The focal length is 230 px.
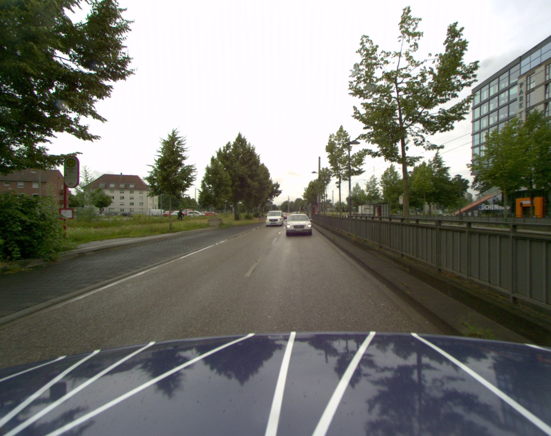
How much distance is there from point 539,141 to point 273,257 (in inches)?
1219

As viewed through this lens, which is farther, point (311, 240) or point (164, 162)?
point (164, 162)

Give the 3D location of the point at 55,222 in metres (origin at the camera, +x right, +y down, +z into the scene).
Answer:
(-7.36, 0.13, 8.58)

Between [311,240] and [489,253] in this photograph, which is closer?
[489,253]

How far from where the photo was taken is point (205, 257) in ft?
30.4

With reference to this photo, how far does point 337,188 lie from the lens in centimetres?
1608

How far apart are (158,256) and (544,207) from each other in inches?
2104

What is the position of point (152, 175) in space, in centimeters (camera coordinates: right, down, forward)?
(-872, -307, 1763)

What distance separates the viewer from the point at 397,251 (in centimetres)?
555

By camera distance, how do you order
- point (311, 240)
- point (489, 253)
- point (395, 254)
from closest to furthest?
point (489, 253) < point (395, 254) < point (311, 240)

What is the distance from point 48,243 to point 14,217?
991 mm

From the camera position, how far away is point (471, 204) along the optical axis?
1966 inches

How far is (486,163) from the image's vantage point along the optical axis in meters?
15.8

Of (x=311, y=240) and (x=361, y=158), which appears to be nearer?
(x=311, y=240)

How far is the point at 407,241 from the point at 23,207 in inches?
415

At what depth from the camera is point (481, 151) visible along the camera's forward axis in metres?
16.1

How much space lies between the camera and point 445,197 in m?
40.4

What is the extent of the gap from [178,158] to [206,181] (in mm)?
9331

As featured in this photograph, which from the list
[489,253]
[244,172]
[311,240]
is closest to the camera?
[489,253]

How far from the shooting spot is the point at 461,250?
329cm

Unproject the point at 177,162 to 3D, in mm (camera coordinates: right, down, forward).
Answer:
(-6721, -3844, 16931)

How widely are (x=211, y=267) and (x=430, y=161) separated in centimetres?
4917

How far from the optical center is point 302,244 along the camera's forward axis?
40.4 feet
